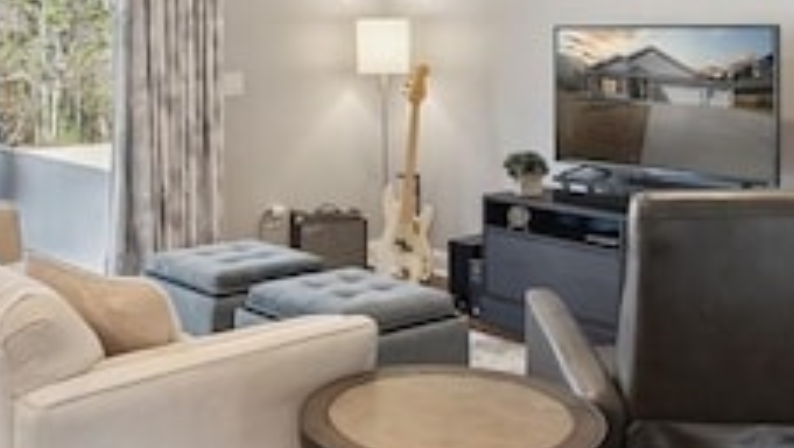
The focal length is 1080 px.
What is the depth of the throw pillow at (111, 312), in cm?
237.7
